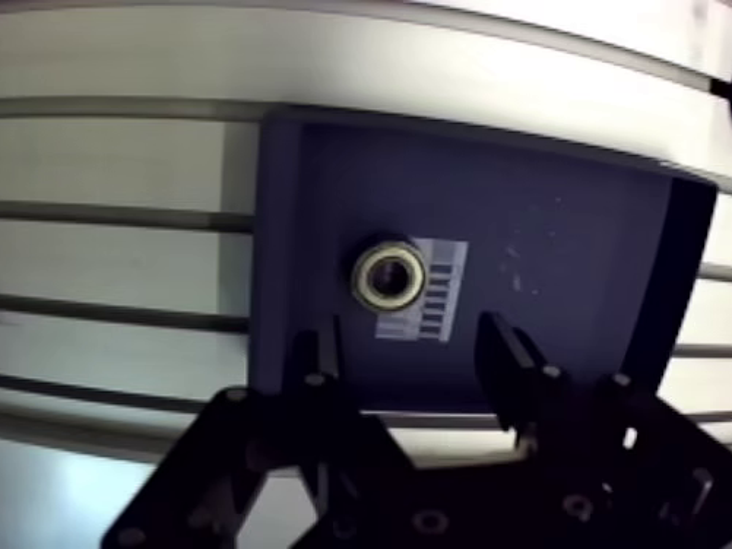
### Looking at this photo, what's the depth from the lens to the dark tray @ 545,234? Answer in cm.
About 25 cm

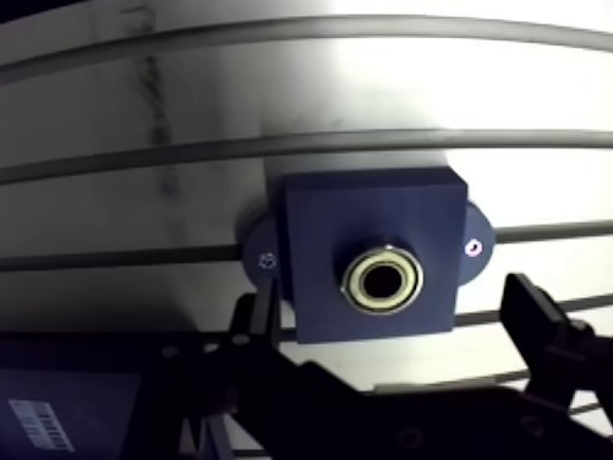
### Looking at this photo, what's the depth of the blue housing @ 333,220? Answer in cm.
About 19 cm

